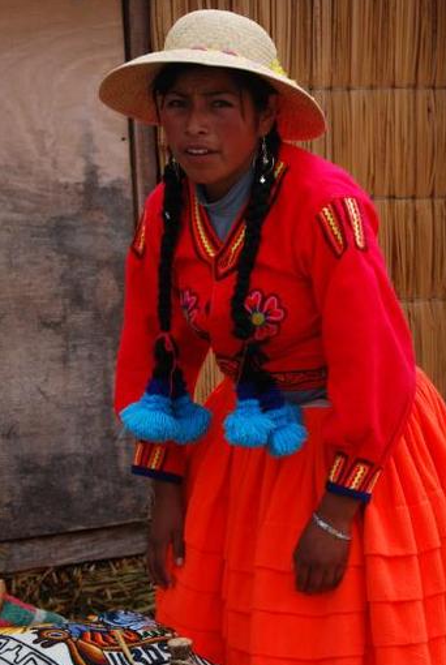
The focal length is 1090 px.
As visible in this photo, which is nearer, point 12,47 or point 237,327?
point 237,327

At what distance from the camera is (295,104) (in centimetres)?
232

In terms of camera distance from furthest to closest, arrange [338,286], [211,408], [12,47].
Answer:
[12,47]
[211,408]
[338,286]

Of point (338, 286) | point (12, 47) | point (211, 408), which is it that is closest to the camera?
point (338, 286)

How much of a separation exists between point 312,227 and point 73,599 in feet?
8.02

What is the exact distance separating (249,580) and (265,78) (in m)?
1.05

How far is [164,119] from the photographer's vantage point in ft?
7.39

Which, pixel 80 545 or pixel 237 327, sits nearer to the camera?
pixel 237 327

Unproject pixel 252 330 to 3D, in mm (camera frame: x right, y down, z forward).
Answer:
(61, -4, 2245)

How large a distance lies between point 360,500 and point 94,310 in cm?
205

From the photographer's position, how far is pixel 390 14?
158 inches

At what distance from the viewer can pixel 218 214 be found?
2.31 metres

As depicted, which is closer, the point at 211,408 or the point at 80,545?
the point at 211,408

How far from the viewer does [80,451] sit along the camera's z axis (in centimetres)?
410

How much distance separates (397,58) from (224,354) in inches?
81.8

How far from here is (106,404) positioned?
4.09 m

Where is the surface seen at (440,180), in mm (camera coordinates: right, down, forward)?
(834, -583, 4202)

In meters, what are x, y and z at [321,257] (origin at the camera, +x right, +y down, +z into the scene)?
(0.19, -0.15, 2.13)

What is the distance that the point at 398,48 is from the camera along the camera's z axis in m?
4.04

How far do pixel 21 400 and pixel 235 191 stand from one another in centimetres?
198

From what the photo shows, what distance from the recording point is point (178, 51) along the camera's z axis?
7.01ft

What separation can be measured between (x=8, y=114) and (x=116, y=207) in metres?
0.51

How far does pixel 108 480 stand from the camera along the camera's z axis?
415 centimetres
